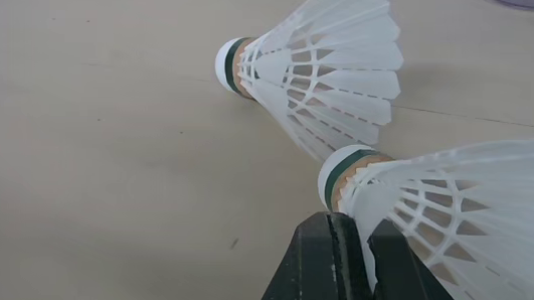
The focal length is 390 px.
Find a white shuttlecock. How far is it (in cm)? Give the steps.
Position in the image: (321, 73)
Edges: (269, 111), (397, 36)
Size in pixels = sqrt((397 - 269)**2 + (111 - 36)**2) = 148 px
True size ~ 6.1 cm
Distance from the camera = focal length * true size / size in pixels = 390 * 6.1 / 148 = 16.1 cm
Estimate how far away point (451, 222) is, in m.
0.106
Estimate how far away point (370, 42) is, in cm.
15.9
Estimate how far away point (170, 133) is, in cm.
18.2
